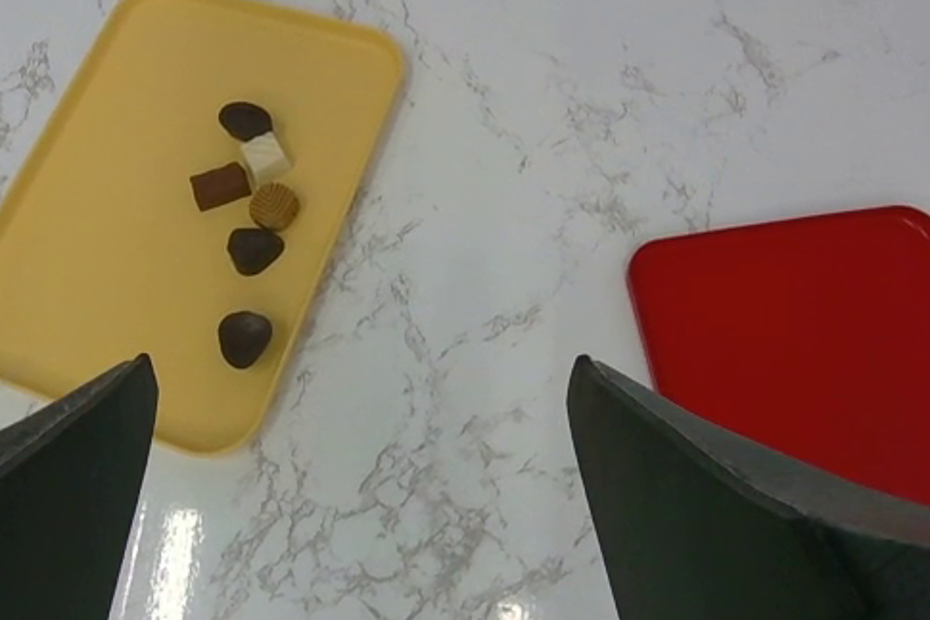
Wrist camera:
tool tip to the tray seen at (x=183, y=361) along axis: 173 mm.
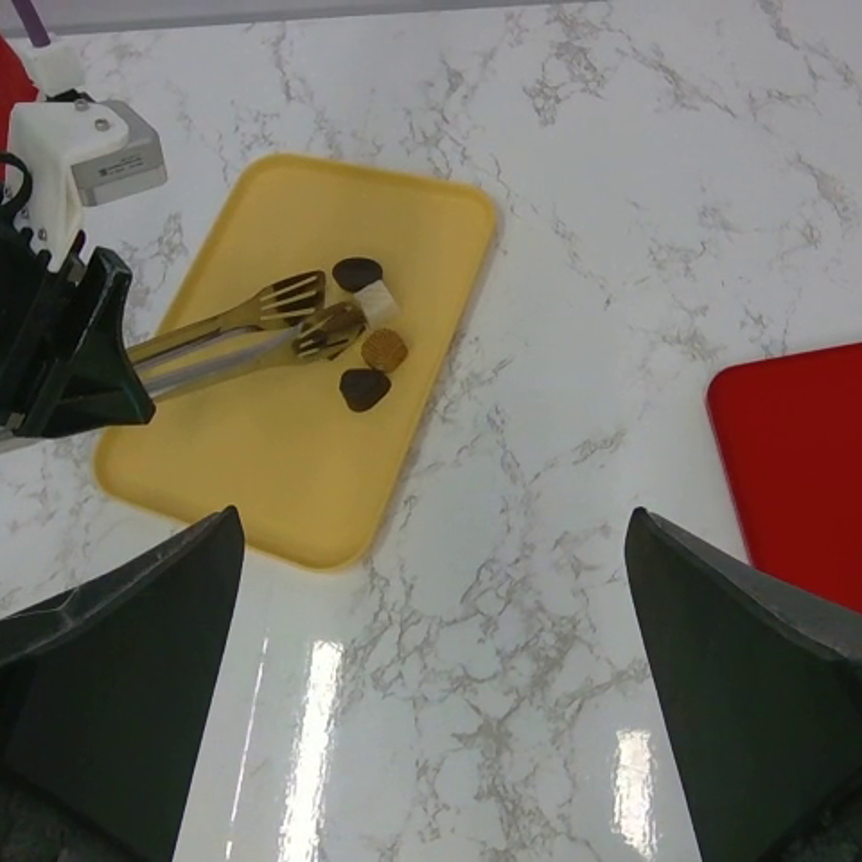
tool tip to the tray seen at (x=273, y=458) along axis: 221 mm.
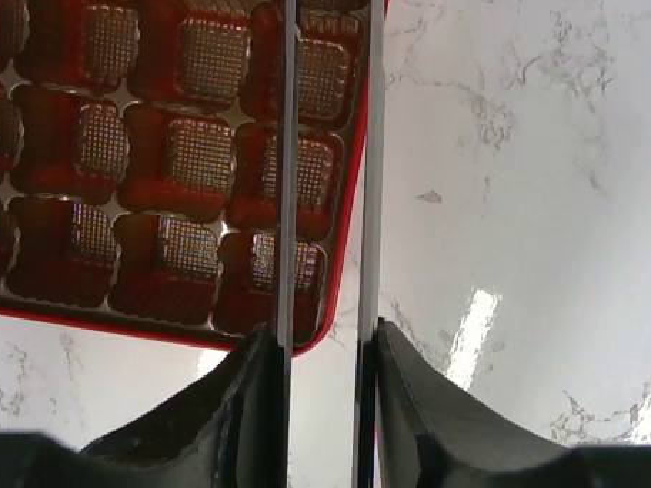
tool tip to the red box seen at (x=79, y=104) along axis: 111 mm.
